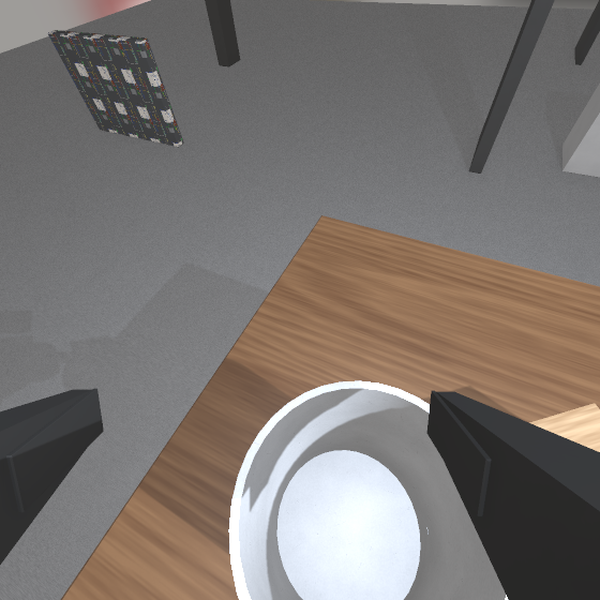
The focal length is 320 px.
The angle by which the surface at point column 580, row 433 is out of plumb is 90°.
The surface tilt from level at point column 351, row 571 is 0°.
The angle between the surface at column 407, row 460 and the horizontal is 90°.
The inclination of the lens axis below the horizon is 53°.
